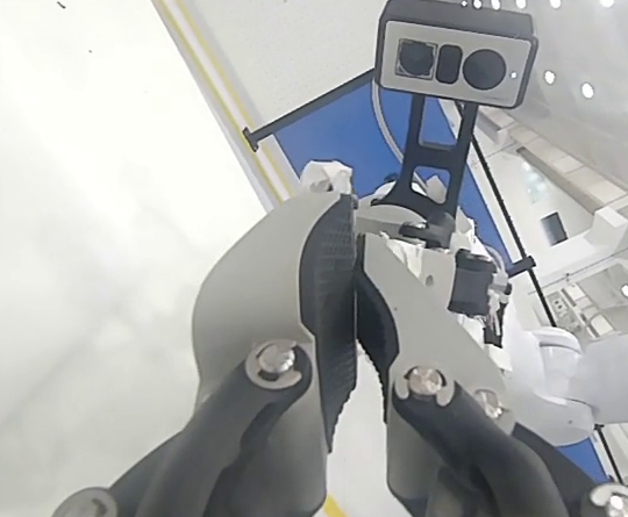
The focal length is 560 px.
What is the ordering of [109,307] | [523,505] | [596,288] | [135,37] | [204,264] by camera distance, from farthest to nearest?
[596,288] > [135,37] > [204,264] > [109,307] > [523,505]

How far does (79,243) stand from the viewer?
33.4 cm

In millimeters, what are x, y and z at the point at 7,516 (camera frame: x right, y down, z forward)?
(-116, 98, 220)

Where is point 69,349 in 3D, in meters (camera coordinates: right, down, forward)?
(-0.121, 0.045, 0.289)

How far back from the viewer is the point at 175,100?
0.583m

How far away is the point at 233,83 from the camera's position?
3.075 meters

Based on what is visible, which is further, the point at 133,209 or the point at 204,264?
the point at 204,264

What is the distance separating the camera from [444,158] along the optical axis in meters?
0.283

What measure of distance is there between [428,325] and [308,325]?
23 mm

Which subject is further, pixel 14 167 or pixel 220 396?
pixel 14 167

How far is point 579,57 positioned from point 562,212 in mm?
1839

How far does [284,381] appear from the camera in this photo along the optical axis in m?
0.089

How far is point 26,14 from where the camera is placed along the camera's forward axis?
1.258 feet

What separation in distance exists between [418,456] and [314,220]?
53mm

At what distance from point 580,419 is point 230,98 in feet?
9.476

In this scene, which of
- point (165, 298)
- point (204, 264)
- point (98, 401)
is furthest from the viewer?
point (204, 264)

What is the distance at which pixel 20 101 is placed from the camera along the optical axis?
1.104ft

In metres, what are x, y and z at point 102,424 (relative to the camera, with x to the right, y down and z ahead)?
(-0.105, 0.083, 0.289)

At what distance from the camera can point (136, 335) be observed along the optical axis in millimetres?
348

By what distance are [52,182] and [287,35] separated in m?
2.864

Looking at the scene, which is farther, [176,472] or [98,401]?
[98,401]

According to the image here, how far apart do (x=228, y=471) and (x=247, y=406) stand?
1.1 cm

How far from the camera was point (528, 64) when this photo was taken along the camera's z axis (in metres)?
0.223
